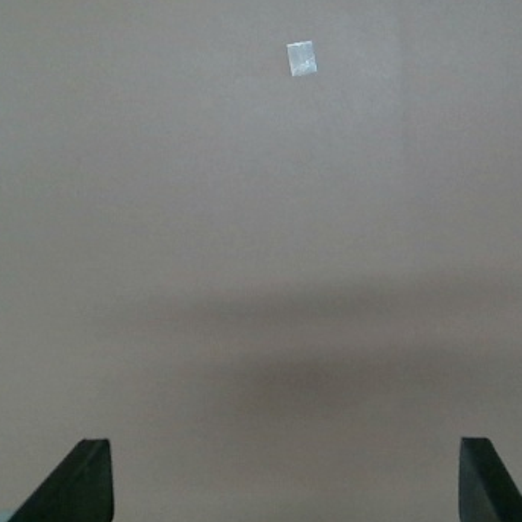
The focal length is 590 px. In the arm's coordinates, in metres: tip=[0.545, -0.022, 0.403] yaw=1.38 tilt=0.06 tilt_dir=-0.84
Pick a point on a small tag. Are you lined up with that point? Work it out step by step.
Small tag: at (303, 60)
Where the gripper would land: (328, 234)
Gap right in the image ≈ -0.019 m
Gap up in the image ≈ 0.163 m
Image right, in the arm's axes = (cos(yaw), sin(yaw)) = (cos(1.38), sin(1.38)) = (0.190, 0.982)
Image up, in the arm's axes = (-sin(yaw), cos(yaw)) = (-0.982, 0.190)
Move = gap right × image right + gap up × image up = -0.019 × (0.190, 0.982) + 0.163 × (-0.982, 0.190) = (-0.164, 0.012) m
New position = tip + move = (0.545, -0.022) + (-0.164, 0.012) = (0.381, -0.010) m
Length of the move = √((-0.164)² + 0.012²) = 0.164 m
Lined up (within 0.02 m)? 0.164 ≥ 0.02, so no
